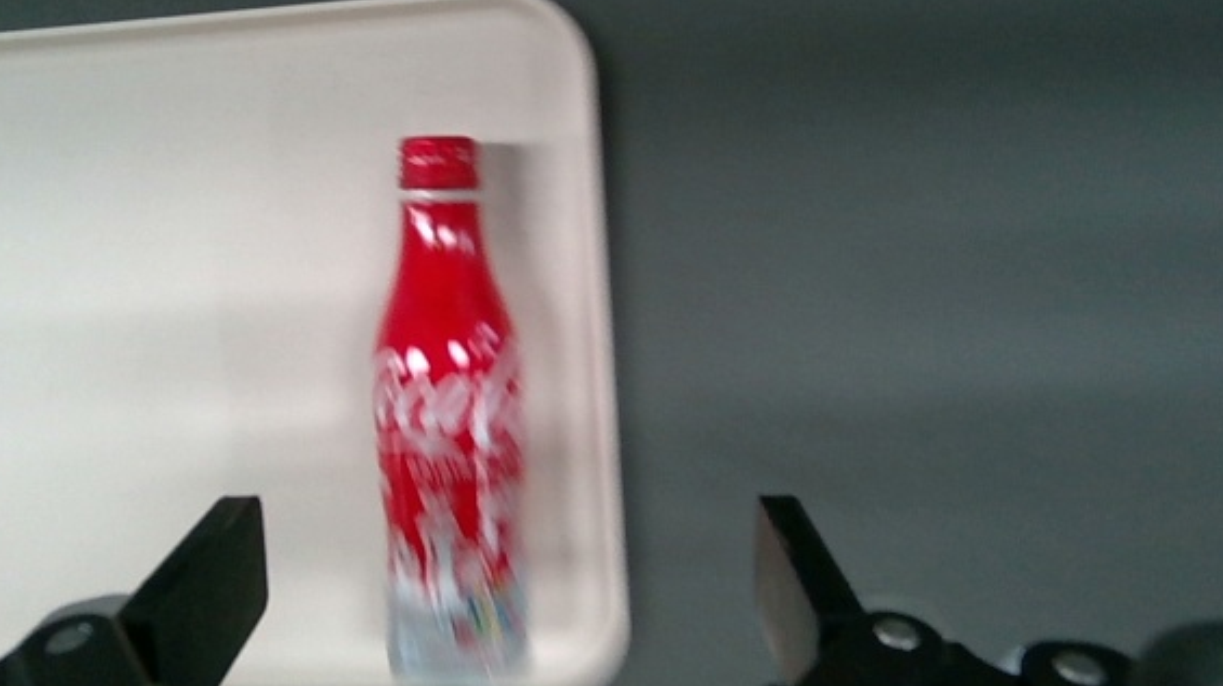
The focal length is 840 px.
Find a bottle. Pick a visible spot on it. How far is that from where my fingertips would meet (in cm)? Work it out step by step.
Where the fingertips would meet: pixel (501, 512), depth ≈ 15.5 cm
Bottle: pixel (449, 403), depth ≈ 28.3 cm
Forward = object depth - fingertip depth = 28.3 - 15.5 = 12.8 cm
Right of the fingertips ≈ -2.6 cm
Down from the fingertips ≈ 0.7 cm
Straight-line distance = √(forward² + right² + down²) = √(12.8² + (-2.6)² + 0.7²) = 13.1 cm
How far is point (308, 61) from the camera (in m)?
0.324
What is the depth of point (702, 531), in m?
0.318
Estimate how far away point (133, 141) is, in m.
0.332
